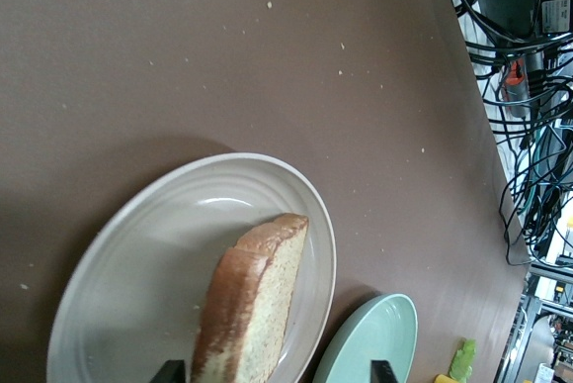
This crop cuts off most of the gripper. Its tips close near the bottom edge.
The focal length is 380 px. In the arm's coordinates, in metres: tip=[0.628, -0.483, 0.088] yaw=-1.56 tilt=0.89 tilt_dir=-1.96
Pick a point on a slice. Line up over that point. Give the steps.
Slice: at (250, 293)
Going straight down, the gripper lands at: (251, 355)
Offset right in the picture ≈ -0.007 m
Offset up in the picture ≈ 0.041 m
Picture right, in the arm's axes = (cos(yaw), sin(yaw)) = (cos(-1.56), sin(-1.56)) = (0.011, -1.000)
Picture up, in the arm's axes = (-sin(yaw), cos(yaw)) = (1.000, 0.011)
Move = offset right · picture right + offset up · picture up = -0.007 · (0.011, -1.000) + 0.041 · (1.000, 0.011) = (0.041, 0.007) m
New position = tip + move = (0.628, -0.483) + (0.041, 0.007) = (0.669, -0.476) m
Length of the move = √(0.041² + 0.007²) = 0.042 m
Lined up before the move (within 0.02 m)? 0.042 ≥ 0.02, so no
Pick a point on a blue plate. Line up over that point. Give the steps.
Blue plate: at (381, 329)
Going straight down, the gripper lands at: (251, 355)
Offset right in the picture ≈ 0.236 m
Offset up in the picture ≈ -0.152 m (as if seen from straight overhead; perspective puts the point's pixel above the landing spot)
Picture right, in the arm's axes = (cos(yaw), sin(yaw)) = (cos(-1.56), sin(-1.56)) = (0.011, -1.000)
Picture up, in the arm's axes = (-sin(yaw), cos(yaw)) = (1.000, 0.011)
Move = offset right · picture right + offset up · picture up = 0.236 · (0.011, -1.000) + (-0.152) · (1.000, 0.011) = (-0.149, -0.238) m
New position = tip + move = (0.628, -0.483) + (-0.149, -0.238) = (0.479, -0.721) m
Length of the move = √((-0.149)² + (-0.238)²) = 0.281 m
Lined up before the move (within 0.02 m)? 0.281 ≥ 0.02, so no
